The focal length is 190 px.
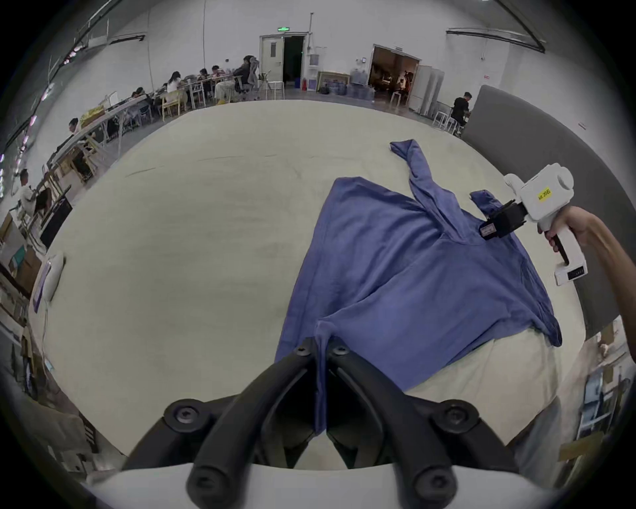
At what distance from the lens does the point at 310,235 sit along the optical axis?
0.248 m

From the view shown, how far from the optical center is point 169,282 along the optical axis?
18.7 cm

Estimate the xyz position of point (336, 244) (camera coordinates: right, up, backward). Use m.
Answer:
(0.023, 0.013, -0.236)

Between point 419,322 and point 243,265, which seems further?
point 243,265

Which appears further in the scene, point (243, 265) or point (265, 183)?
point (265, 183)

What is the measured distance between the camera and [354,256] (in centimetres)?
21.7

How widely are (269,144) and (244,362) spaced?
18.63 inches

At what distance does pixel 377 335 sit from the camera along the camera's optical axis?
0.531 ft

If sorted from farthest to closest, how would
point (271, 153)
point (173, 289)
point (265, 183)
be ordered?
1. point (271, 153)
2. point (265, 183)
3. point (173, 289)

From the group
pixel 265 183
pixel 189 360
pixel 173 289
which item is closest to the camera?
pixel 189 360

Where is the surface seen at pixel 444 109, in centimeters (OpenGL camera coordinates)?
(384.5, 442.1, -373.3)

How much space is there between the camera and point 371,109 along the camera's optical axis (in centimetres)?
89.5

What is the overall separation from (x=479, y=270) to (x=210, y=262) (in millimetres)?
370

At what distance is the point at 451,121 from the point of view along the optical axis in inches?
139.12

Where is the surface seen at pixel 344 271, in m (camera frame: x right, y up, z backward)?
(0.029, -0.019, -0.212)

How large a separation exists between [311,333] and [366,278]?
0.085 meters

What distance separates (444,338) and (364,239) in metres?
0.155

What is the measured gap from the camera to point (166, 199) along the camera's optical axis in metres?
0.277

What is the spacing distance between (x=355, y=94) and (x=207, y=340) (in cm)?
647.9

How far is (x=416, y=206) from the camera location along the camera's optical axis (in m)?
0.305

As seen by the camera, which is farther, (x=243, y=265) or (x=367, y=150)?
(x=367, y=150)

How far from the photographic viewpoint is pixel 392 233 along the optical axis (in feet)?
0.808

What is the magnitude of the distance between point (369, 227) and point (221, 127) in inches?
26.34
